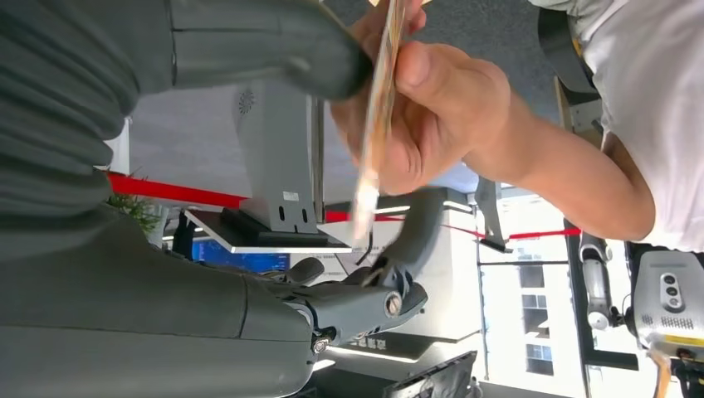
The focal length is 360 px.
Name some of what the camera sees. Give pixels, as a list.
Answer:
- card (375, 124)

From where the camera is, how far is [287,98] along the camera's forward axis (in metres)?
1.303

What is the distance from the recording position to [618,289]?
156.6 cm

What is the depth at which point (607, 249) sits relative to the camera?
161.2 cm
